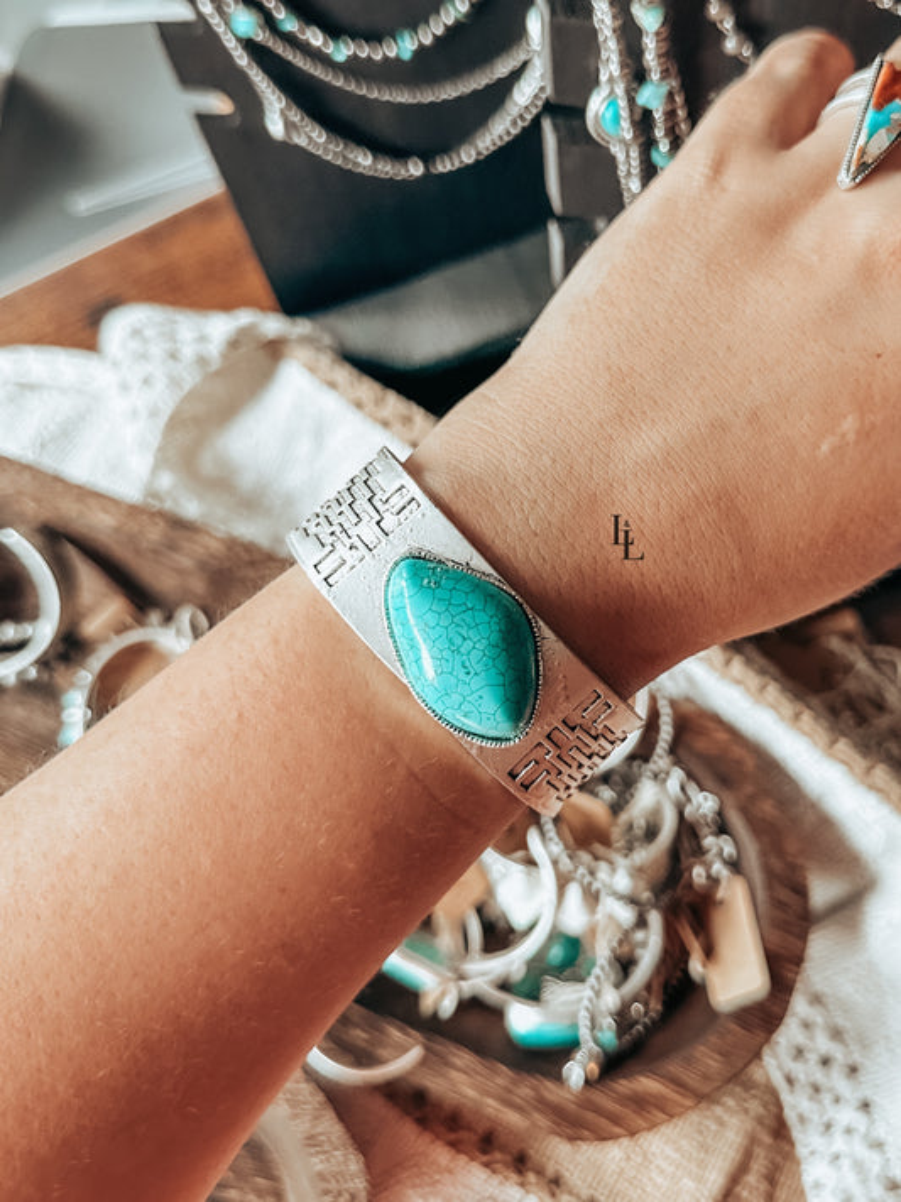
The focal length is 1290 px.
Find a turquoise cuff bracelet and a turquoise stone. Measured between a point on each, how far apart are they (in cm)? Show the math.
Turquoise cuff bracelet: at (460, 634), depth ≈ 19.0 cm
Turquoise stone: at (464, 648), depth ≈ 19.0 cm
Difference in the image plane ≈ 0.2 cm
Depth difference = 19.0 − 19.0 = 0.0 cm
Straight-line distance = √(difference in the image plane² + depth difference²) = √(0.2² + 0.0²) = 0.2 cm
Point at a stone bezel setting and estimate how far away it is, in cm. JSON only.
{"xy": [523, 611], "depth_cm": 19.4}
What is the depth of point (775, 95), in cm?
22.4
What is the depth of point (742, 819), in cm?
25.4
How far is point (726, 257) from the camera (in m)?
0.215
